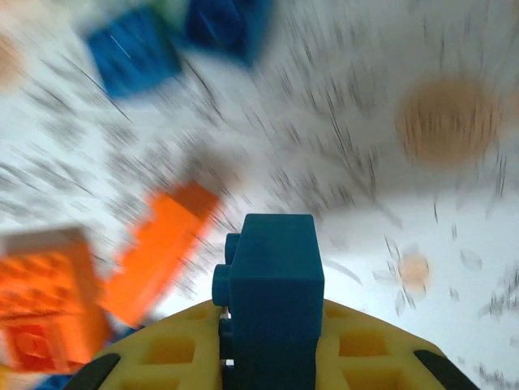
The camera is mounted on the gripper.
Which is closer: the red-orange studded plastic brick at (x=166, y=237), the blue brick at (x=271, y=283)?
blue brick
